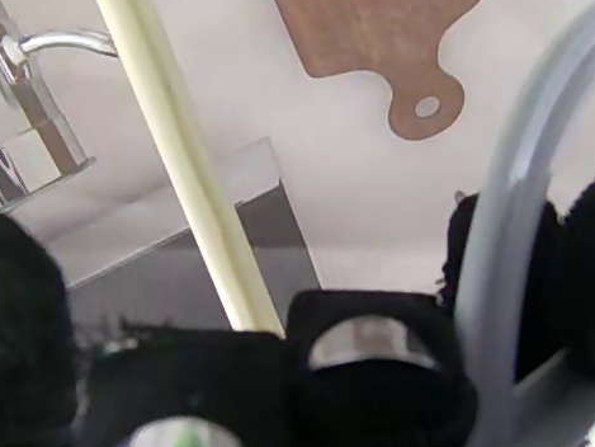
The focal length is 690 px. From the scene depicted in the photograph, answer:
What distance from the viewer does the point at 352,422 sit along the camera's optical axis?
6.9 centimetres

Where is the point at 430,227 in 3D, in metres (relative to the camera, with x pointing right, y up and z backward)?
(0.101, -0.004, -0.518)

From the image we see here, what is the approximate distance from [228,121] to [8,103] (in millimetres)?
130

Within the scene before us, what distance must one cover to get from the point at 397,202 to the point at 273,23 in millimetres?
152

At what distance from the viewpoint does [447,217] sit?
20.51 inches

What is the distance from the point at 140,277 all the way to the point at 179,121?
0.251m

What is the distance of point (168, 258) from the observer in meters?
0.451

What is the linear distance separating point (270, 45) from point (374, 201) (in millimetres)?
130

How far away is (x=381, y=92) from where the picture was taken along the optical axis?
492 millimetres

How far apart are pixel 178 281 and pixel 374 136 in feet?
0.558

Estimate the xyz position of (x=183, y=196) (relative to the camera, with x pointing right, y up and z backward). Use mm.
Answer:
(-35, 8, -219)

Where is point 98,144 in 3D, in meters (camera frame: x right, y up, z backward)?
(-0.120, 0.048, -0.434)

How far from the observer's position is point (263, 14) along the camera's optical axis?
462 mm

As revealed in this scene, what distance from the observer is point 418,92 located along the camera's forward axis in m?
0.502

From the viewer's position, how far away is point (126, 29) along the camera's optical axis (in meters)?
0.205

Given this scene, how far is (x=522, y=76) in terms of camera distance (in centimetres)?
53.1

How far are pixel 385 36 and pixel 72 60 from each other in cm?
20.7

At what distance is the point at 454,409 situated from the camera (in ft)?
0.234
